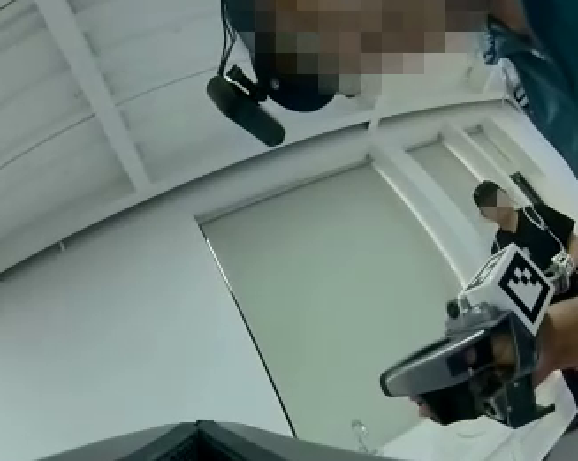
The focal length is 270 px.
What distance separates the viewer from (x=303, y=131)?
200.5 cm

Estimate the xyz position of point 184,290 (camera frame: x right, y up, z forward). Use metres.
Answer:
(-0.561, -0.325, 1.363)

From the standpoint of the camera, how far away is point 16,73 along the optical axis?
0.78 meters

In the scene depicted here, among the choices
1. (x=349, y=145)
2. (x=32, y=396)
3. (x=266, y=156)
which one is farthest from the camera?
(x=349, y=145)

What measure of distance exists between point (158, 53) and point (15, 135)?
88.9cm

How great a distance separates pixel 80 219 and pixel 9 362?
3.571 feet

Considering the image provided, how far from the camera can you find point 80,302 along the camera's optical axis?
3.992 ft

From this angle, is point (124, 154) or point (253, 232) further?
point (253, 232)

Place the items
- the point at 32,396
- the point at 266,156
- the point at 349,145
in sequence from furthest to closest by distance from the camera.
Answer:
the point at 349,145 > the point at 266,156 > the point at 32,396

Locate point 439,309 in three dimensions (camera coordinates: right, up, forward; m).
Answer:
(1.012, -0.472, 1.742)

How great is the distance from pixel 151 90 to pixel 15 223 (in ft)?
4.21

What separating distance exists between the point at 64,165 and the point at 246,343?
149.9 centimetres

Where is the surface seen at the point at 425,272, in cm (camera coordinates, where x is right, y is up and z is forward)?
(94.3, -25.7, 187.6)

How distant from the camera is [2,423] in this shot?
0.69m

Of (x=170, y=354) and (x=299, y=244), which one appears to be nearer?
(x=170, y=354)

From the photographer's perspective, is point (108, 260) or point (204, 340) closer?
point (204, 340)

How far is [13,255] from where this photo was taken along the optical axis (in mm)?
1148

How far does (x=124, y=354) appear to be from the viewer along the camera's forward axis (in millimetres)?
1105

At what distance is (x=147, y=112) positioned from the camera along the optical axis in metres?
1.37

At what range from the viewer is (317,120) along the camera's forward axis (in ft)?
6.74

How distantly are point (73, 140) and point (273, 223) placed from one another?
4.523ft

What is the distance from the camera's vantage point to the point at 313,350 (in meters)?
1.46

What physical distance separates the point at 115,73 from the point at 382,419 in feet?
7.62
